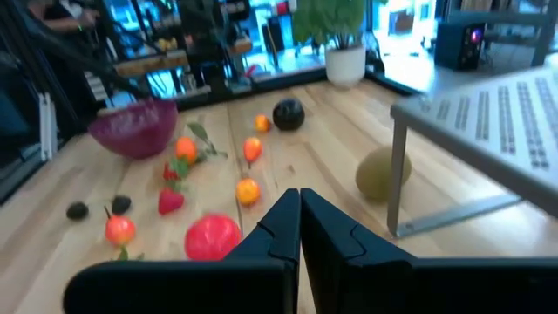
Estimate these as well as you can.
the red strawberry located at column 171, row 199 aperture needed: 3.0 centimeters
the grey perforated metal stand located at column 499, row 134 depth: 15.8 centimeters
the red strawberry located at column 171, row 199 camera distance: 35.5 centimeters
